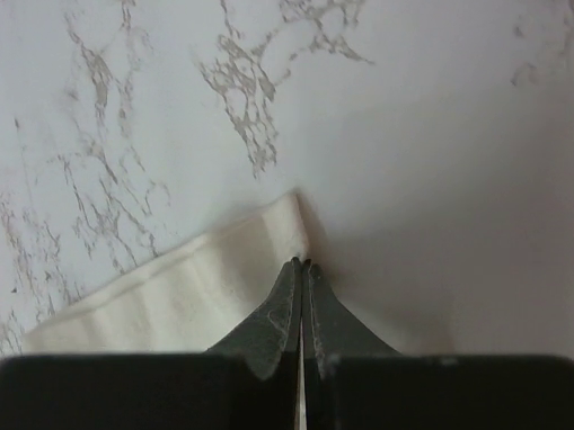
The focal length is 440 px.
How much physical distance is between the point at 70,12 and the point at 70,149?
2.43 inches

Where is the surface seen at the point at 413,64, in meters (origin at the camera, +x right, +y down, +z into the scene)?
(0.037, -0.044, 0.126)

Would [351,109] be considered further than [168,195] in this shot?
No

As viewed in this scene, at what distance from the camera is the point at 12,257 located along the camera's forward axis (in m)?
0.257

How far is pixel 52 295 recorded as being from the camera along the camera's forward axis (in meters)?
0.241

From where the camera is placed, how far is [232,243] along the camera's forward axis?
168 millimetres

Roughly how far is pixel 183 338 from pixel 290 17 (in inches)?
5.26

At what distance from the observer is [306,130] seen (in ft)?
0.483

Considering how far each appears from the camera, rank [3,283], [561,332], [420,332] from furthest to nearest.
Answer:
[3,283]
[420,332]
[561,332]

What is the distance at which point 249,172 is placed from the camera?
0.531ft

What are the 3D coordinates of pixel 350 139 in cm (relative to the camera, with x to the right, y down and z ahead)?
(2.0, -2.4, 13.9)

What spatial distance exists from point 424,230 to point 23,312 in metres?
0.238

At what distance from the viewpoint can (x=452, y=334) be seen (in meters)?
0.130

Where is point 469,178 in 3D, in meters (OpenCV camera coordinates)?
(0.052, -0.010, 0.122)

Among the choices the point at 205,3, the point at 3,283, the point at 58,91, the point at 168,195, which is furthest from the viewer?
the point at 3,283

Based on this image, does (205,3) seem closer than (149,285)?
Yes

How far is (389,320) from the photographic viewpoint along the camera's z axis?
0.140 meters

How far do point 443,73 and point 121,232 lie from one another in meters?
0.153

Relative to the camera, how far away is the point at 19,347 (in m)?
0.267

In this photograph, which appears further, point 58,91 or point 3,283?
point 3,283

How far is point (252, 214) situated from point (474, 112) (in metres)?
0.083

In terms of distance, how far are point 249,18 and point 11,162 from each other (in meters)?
0.169

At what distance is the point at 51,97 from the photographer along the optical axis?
0.219m
